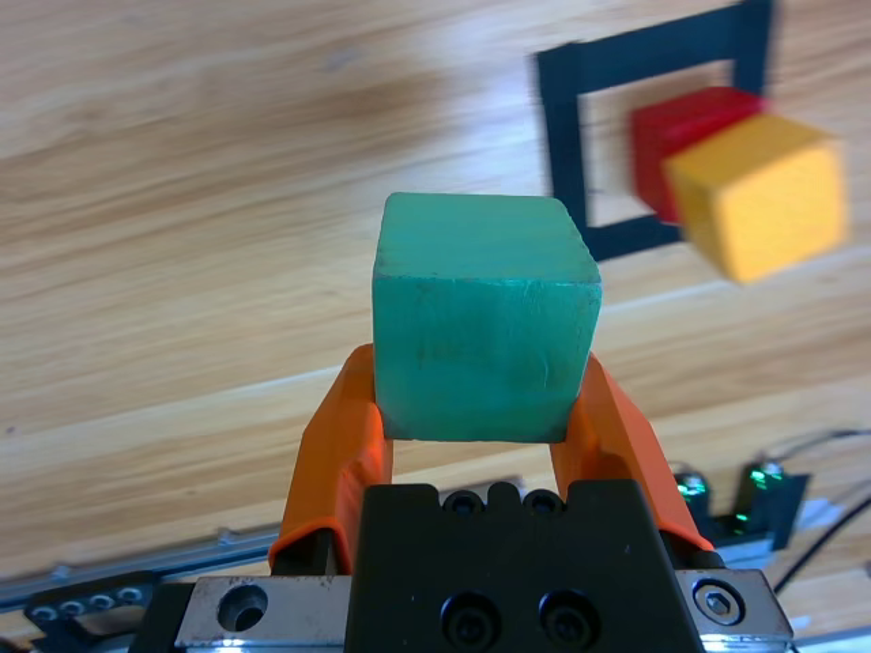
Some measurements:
1. Determine the physical width of the teal-green cube. (Unit: centimetres)
4.2 centimeters.
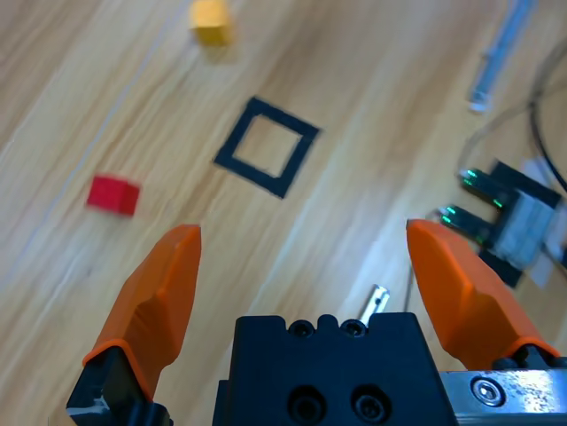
2. Determine the physical width of the tape square. (Unit: centimetres)
9.9 centimeters.
